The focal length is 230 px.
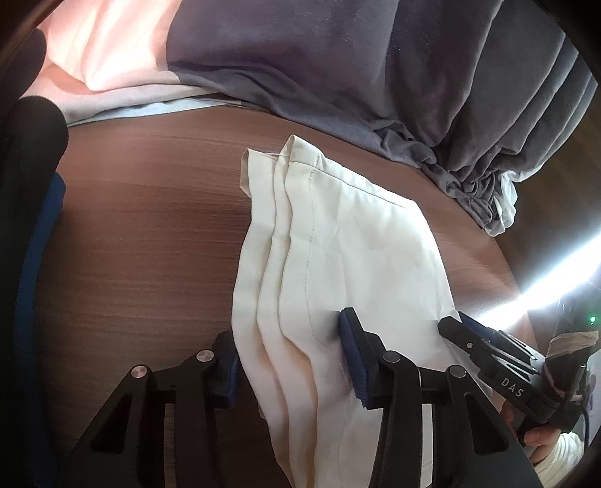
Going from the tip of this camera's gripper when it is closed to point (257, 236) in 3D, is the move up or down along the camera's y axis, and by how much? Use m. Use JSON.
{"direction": "up", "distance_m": 0.045}

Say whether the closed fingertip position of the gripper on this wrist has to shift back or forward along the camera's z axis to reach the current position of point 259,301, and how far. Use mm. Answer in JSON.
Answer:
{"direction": "back", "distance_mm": 20}

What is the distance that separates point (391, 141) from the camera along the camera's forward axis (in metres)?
0.378

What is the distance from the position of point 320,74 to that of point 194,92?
170 mm

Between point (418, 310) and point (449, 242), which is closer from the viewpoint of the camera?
point (418, 310)

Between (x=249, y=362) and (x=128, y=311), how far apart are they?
7.8 centimetres

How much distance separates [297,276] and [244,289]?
0.100 feet

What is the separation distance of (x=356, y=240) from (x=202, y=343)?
124mm

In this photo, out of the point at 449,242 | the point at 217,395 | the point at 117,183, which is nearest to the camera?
the point at 217,395

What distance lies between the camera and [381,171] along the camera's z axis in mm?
325

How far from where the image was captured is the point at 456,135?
0.331 m

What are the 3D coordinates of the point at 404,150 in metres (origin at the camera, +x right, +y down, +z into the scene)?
(0.217, -0.212, 0.393)

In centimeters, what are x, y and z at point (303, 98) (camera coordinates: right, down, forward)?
(1.1, -23.7, 29.0)

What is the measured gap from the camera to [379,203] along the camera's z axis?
0.627 feet

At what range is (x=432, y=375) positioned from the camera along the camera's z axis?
0.226 ft

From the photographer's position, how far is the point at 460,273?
0.270 m

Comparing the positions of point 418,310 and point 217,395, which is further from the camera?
point 418,310

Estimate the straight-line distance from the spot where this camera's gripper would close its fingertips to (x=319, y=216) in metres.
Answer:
0.066

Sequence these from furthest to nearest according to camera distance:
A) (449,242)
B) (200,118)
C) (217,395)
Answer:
1. (449,242)
2. (200,118)
3. (217,395)

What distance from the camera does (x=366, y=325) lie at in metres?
0.140

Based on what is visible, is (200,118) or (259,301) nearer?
(259,301)

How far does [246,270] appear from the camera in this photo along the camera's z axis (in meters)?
0.116

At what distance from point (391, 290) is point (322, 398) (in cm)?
9.7

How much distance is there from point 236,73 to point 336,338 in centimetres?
32.9

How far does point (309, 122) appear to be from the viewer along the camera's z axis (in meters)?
0.310

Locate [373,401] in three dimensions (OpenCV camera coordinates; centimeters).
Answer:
(2.6, 5.0, 6.5)

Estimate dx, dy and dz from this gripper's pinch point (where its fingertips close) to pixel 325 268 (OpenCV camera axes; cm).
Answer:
(1.8, -2.7, 0.9)
